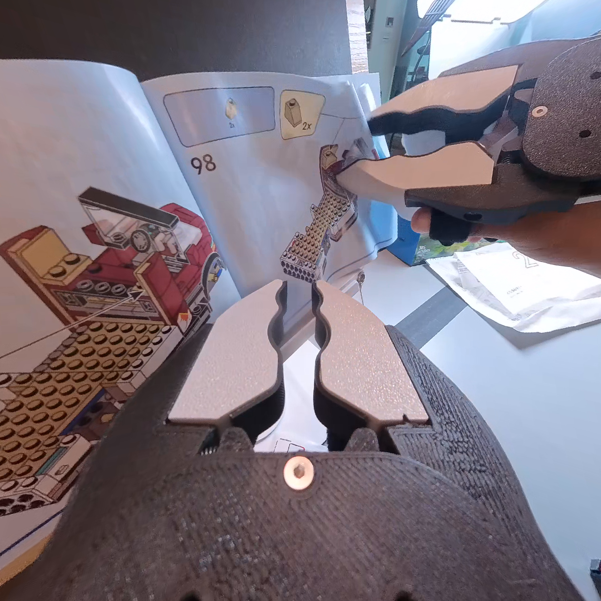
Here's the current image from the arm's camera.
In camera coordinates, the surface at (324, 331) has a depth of 96 millimetres.
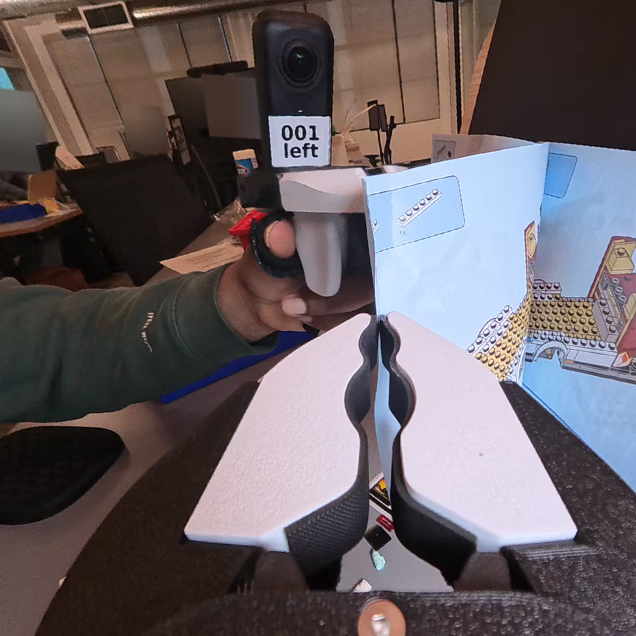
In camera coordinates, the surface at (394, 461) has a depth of 73 millimetres.
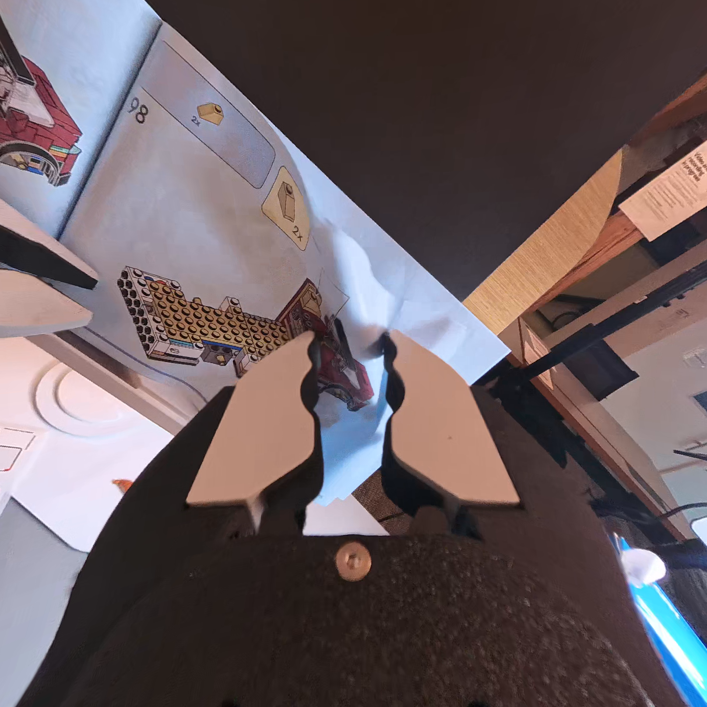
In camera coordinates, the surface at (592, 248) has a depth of 1855 millimetres.
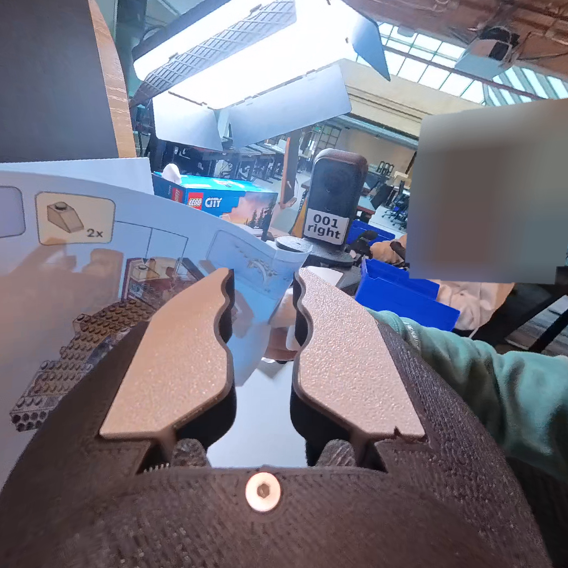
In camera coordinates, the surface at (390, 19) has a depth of 4280 millimetres.
